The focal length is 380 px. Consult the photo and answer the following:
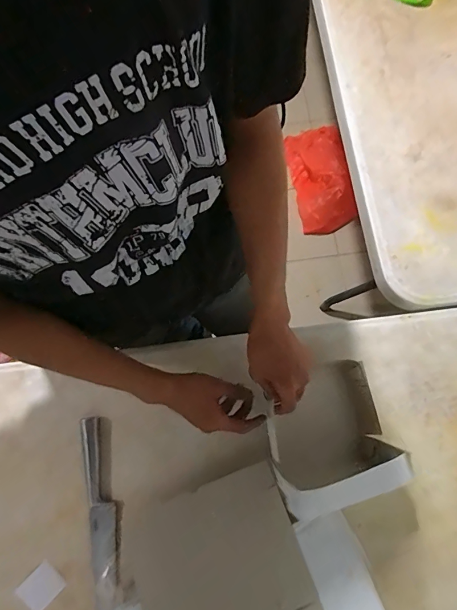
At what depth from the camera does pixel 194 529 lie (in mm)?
598

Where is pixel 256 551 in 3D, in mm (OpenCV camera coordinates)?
(43, 383, 589)

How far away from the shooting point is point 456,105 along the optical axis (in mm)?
797

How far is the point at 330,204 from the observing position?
4.363 ft

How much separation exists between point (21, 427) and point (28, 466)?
6.3 cm

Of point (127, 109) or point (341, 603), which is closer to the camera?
point (127, 109)

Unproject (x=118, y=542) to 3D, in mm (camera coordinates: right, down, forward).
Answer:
(-169, 367, 585)

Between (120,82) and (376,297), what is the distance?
4.295 ft

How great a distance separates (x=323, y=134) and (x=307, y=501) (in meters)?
1.230

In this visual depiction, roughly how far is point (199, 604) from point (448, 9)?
1209mm

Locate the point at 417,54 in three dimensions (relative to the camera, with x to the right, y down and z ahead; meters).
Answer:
(0.403, -0.532, 0.806)

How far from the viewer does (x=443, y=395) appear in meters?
0.646

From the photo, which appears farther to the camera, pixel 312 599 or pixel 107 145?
pixel 312 599

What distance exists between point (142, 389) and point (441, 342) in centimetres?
51.2

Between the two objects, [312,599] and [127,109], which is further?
[312,599]

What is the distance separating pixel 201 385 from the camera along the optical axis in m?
0.533

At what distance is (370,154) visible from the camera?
0.740 meters

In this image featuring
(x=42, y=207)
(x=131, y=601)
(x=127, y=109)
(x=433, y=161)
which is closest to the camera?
(x=127, y=109)

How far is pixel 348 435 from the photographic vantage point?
613mm

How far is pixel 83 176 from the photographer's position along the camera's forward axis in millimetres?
256

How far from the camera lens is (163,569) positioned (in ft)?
1.852

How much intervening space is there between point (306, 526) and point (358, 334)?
316 millimetres

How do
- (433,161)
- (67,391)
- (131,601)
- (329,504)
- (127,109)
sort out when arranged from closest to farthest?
(127,109)
(329,504)
(131,601)
(67,391)
(433,161)
